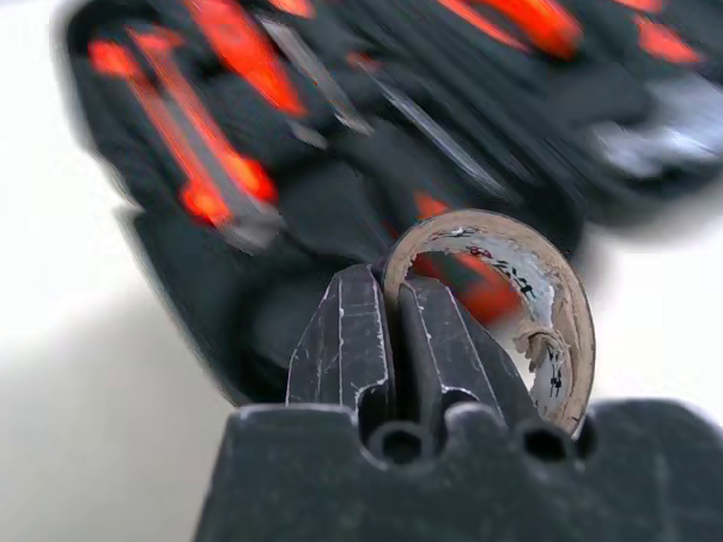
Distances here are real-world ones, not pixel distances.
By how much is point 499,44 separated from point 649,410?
19.0cm

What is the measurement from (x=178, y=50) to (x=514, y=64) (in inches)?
5.94

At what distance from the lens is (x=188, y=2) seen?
0.232 m

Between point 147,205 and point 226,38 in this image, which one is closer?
point 147,205

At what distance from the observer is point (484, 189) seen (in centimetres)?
18.1

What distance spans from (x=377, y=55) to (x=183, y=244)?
0.121 m

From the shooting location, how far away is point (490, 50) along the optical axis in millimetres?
205

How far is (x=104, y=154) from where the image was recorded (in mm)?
182

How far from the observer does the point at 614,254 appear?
7.00 inches

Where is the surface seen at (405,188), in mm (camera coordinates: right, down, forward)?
(16, -30, 175)

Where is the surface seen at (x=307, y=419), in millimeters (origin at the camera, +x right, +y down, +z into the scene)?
(-7, 18, 58)

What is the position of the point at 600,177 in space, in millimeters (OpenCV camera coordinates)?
(86, -34, 174)

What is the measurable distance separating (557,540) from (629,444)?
1.7 cm

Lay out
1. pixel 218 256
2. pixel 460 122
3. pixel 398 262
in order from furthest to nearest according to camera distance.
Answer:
pixel 460 122 > pixel 218 256 > pixel 398 262

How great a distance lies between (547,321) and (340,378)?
0.215ft

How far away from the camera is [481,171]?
0.184m

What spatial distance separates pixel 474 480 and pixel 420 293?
38mm

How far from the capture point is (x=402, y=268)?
99 mm

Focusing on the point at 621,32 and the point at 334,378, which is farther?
the point at 621,32

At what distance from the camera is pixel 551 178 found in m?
0.174

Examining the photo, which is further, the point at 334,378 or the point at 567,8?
the point at 567,8

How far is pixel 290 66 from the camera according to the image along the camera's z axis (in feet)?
0.696

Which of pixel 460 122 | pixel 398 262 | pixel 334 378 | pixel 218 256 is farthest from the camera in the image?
pixel 460 122
